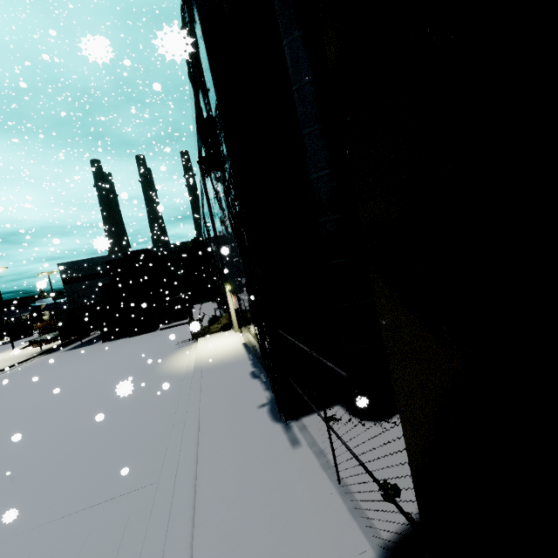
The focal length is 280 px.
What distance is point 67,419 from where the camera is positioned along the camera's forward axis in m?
9.37

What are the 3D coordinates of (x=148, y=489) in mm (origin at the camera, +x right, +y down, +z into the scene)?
(-2407, 3888, 5152)

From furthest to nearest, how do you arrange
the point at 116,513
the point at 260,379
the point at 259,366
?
the point at 259,366, the point at 260,379, the point at 116,513

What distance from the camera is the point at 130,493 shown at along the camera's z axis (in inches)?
204

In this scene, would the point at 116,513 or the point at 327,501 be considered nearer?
the point at 327,501

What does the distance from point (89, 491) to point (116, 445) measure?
5.26 ft

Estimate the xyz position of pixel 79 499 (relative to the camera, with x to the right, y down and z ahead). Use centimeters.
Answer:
(-378, 417, 529)

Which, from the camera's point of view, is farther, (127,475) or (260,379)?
(260,379)

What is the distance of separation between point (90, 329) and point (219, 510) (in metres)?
28.8

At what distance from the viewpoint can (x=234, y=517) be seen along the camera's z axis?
3826 millimetres

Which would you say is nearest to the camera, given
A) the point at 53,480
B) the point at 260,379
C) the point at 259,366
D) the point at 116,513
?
the point at 116,513

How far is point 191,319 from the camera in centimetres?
1736

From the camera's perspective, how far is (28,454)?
7.50m

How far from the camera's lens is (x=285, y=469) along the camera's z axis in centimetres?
454

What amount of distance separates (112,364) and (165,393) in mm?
8941

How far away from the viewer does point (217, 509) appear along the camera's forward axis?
4.02 metres

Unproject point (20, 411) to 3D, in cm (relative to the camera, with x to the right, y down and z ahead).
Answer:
(-1053, 538, 1137)

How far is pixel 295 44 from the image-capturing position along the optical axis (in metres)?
5.04

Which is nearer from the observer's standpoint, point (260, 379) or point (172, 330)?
point (260, 379)

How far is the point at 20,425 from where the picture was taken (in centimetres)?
972

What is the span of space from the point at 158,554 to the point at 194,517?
56cm

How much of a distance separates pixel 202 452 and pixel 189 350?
11.0 metres

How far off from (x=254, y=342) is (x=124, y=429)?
182 inches
